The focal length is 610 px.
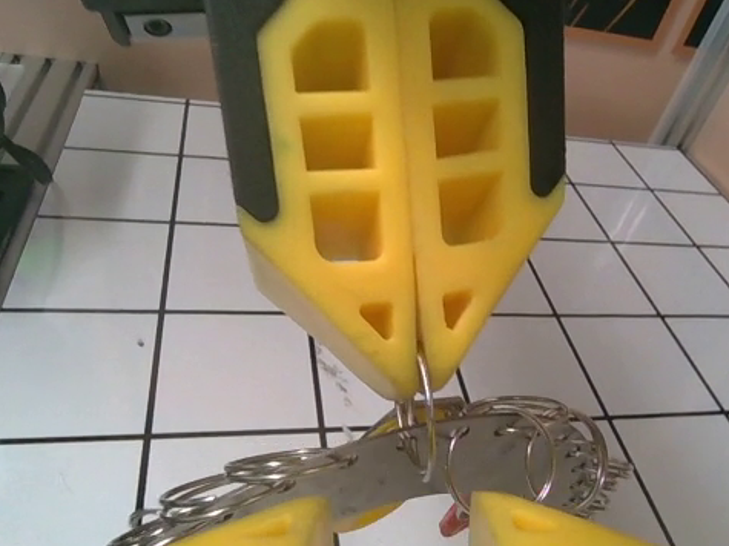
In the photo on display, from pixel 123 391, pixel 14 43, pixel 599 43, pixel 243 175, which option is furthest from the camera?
pixel 599 43

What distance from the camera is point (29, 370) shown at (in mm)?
364

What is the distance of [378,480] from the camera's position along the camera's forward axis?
124 mm

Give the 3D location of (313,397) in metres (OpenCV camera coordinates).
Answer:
(-0.032, 0.079, 0.383)

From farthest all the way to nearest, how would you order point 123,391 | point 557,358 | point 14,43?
point 14,43, point 557,358, point 123,391

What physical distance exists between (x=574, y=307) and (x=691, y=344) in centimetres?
10.0

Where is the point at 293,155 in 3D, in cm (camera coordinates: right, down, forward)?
(-1.0, -1.7, 8.9)

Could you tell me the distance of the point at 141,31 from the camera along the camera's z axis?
13.2cm

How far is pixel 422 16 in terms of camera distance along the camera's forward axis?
0.090 meters

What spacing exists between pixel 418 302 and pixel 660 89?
815 mm

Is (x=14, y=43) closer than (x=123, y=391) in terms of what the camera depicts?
No

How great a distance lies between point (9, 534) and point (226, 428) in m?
0.116

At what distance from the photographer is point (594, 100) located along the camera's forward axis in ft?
2.524

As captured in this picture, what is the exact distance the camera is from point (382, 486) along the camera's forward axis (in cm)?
12.4

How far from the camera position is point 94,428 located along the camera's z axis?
34.2cm

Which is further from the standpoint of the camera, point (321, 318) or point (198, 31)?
point (198, 31)

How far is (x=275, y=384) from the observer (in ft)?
1.264

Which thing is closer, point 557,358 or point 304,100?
point 304,100

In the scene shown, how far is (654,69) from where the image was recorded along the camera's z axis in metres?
0.756

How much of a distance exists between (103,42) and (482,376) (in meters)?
0.524

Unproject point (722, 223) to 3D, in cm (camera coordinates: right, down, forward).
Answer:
(38.9, -5.4, 64.2)

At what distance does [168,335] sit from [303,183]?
339 mm

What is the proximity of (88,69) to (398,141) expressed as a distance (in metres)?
0.663
